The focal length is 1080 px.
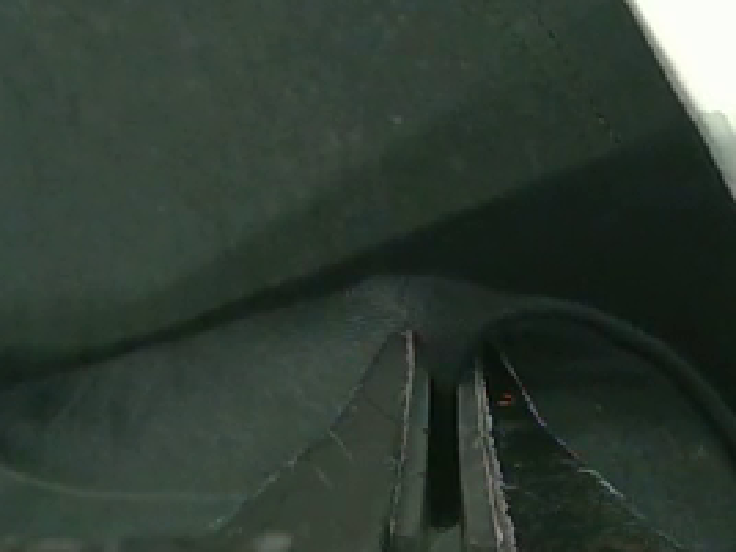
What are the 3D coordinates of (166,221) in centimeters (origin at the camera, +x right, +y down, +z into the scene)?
(-4.8, -1.3, 26.1)

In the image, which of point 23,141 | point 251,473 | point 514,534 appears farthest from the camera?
point 23,141

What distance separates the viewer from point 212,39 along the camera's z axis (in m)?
0.219

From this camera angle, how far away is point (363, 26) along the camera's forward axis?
0.192 m

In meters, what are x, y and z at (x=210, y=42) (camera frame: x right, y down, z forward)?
(-0.032, -0.047, 0.220)

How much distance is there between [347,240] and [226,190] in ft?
0.112

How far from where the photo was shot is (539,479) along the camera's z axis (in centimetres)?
9.1

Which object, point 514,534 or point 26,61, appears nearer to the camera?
point 514,534

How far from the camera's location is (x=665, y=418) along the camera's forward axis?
0.183 metres

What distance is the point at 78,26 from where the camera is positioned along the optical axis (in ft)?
0.810

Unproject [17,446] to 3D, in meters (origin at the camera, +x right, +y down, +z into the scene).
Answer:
(-0.095, 0.046, 0.305)

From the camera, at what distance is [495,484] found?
0.298 feet

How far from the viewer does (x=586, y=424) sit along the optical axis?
7.36 inches

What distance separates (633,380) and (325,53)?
0.082m

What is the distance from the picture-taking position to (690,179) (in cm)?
16.3

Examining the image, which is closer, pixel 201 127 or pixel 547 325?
pixel 547 325

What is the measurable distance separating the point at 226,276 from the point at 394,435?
0.158 metres

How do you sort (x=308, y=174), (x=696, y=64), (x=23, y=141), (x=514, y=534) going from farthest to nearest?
(x=23, y=141), (x=308, y=174), (x=696, y=64), (x=514, y=534)

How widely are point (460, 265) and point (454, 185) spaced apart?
0.017 meters

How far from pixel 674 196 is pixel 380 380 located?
6.9 cm

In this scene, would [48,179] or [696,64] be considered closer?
[696,64]

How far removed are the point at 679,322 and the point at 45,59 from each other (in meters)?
0.165

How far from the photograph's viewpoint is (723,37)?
0.485ft
